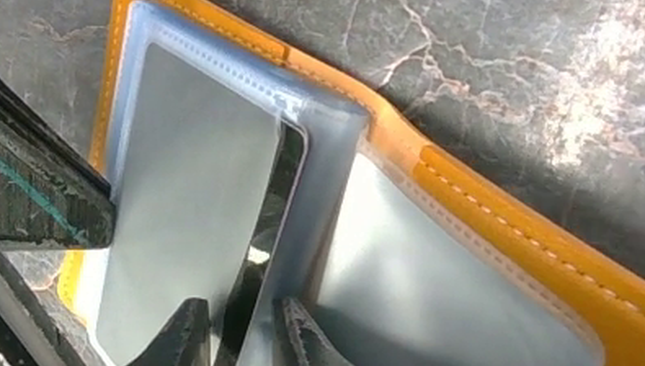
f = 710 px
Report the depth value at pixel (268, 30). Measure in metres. Pixel (268, 30) sits about 0.155 m away.
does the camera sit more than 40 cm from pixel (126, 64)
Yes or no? No.
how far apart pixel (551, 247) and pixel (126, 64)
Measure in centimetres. Around 10.4 cm, point to point.
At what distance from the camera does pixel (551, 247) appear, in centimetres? About 11.5 cm.
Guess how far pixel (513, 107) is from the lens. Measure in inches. That's 4.8 in.
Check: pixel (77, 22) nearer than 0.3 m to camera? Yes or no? Yes.
